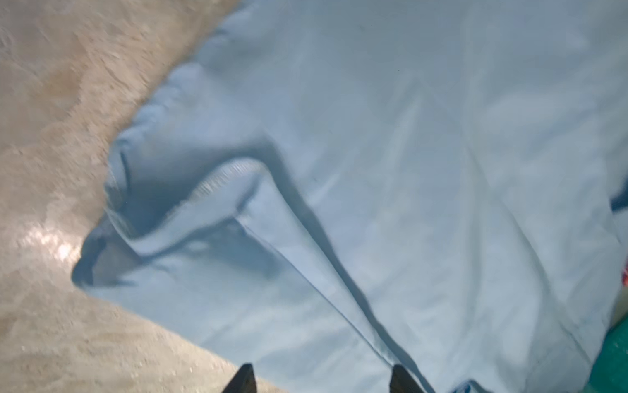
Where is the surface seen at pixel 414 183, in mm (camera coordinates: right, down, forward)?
(79, -9, 218)

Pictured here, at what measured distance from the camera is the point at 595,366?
43.6cm

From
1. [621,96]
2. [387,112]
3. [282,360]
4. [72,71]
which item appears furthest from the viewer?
[621,96]

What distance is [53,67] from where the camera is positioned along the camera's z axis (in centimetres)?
13.5

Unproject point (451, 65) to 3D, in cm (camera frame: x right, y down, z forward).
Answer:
(9.7, -8.5, 19.9)

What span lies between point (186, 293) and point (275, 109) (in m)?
0.124

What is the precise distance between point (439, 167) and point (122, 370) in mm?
268

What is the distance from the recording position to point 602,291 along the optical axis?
0.397 meters

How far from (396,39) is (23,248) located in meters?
0.239

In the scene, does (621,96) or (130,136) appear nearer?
(130,136)

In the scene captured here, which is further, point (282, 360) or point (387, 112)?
point (282, 360)

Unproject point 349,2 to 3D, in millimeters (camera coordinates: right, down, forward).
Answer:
(20, -103, 166)

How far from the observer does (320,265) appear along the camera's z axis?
0.209 m

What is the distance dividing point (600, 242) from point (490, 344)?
0.635 feet

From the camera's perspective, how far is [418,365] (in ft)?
0.955

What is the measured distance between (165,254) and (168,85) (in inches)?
3.54

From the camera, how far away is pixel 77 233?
0.155 m

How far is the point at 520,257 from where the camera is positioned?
29.6 cm

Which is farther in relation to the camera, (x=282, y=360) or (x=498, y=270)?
(x=498, y=270)

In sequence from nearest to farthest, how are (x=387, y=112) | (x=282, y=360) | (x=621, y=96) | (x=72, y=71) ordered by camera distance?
1. (x=72, y=71)
2. (x=387, y=112)
3. (x=282, y=360)
4. (x=621, y=96)

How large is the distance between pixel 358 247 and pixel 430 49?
0.456ft

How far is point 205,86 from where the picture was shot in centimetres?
15.5

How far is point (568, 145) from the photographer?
0.268 m
